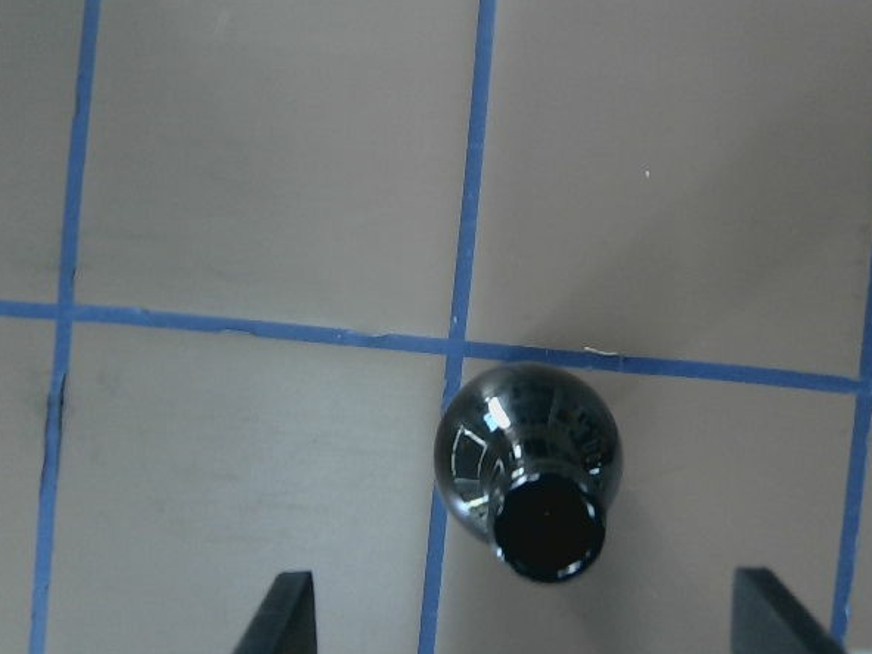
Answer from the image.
For the fingertips to be even with the bottle, the arm must advance 89 mm.
The side of the gripper that the bottle is on is the right.
